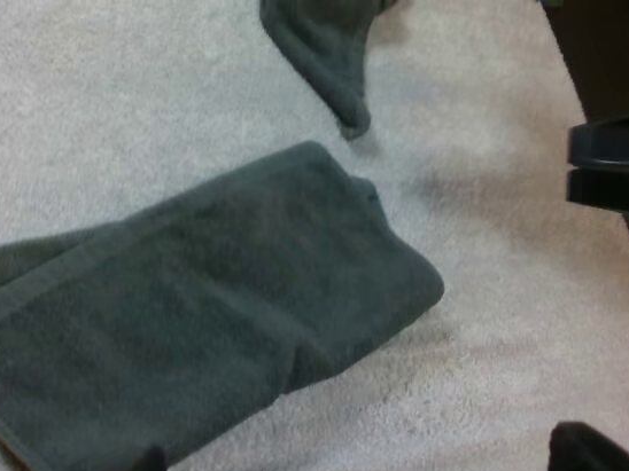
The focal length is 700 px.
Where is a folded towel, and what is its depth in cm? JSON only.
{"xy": [189, 331], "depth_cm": 39.3}
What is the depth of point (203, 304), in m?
0.40
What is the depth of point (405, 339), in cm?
47.6
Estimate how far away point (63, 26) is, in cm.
43.5
